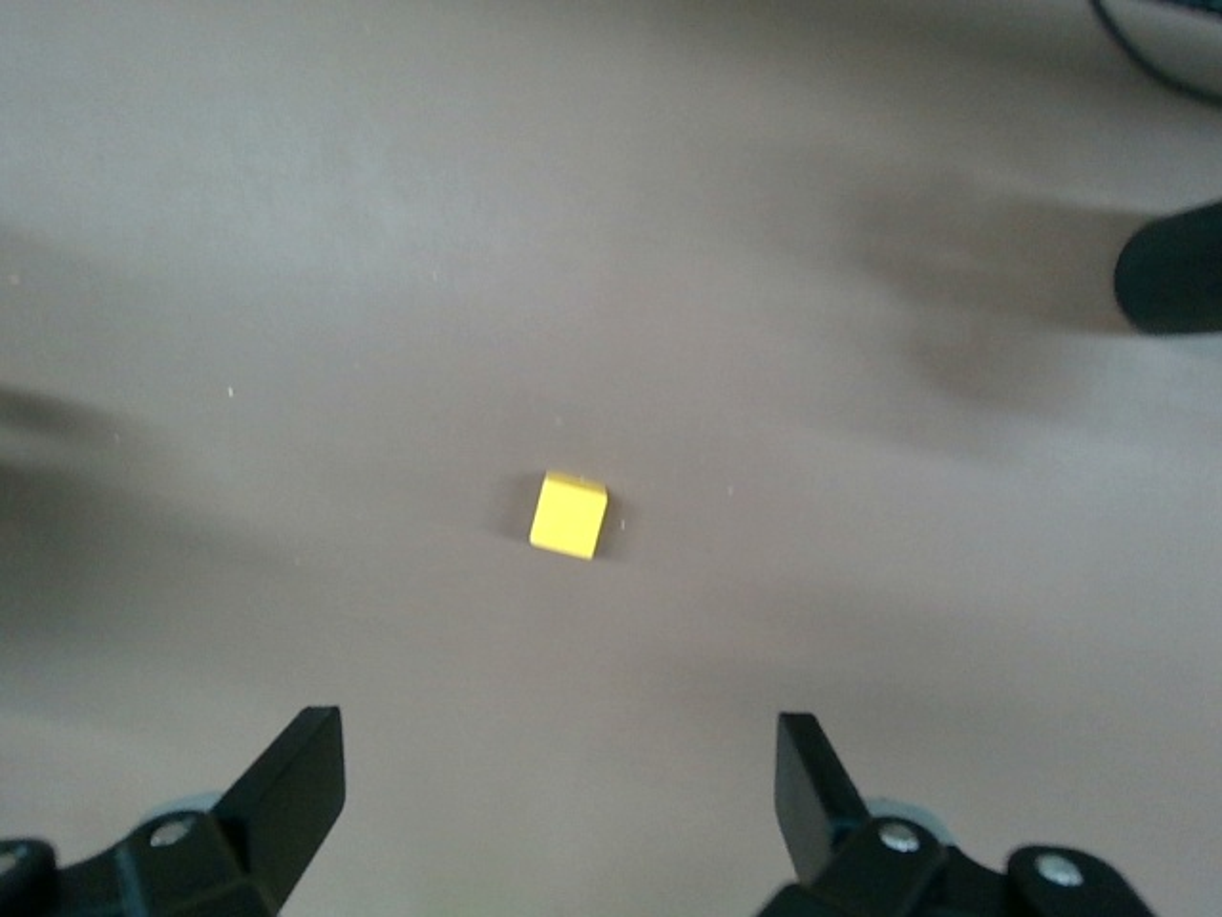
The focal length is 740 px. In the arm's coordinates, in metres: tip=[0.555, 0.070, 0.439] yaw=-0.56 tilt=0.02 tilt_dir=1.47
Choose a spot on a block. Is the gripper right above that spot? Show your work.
Block: at (571, 512)
Where the gripper would land: (601, 485)
Error right in the image: about -0.022 m
Error up in the image: about -0.017 m
Image right, in the arm's axes = (cos(yaw), sin(yaw)) = (cos(-0.56), sin(-0.56)) = (0.847, -0.531)
Image up, in the arm's axes = (-sin(yaw), cos(yaw)) = (0.531, 0.847)
Move = error right * image right + error up * image up = -0.022 * (0.847, -0.531) + (-0.017) * (0.531, 0.847) = (-0.028, -0.003) m
Goal = tip + move = (0.555, 0.070) + (-0.028, -0.003) = (0.527, 0.067) m
Distance to move = sqrt((-0.028)^2 + (-0.003)^2) = 0.028 m
Lined up (within 0.02 m)? 0.028 >= 0.02, so no
